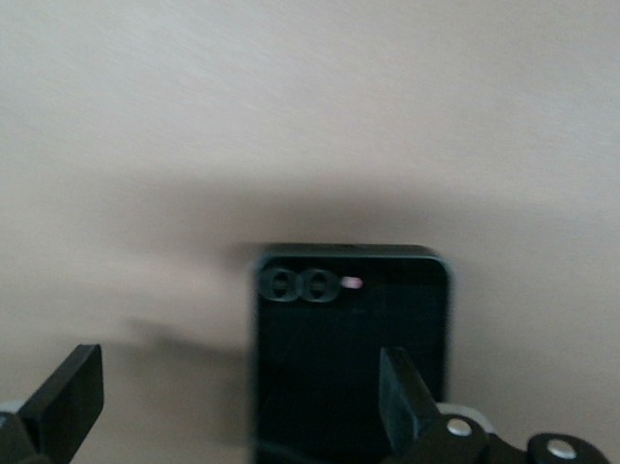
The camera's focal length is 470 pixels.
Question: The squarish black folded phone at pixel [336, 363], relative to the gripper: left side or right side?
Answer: Right, I think.

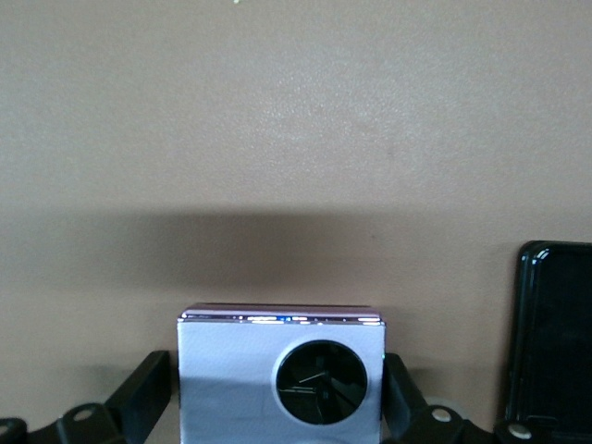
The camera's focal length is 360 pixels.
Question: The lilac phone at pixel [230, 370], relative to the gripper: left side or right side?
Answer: Left, I think.

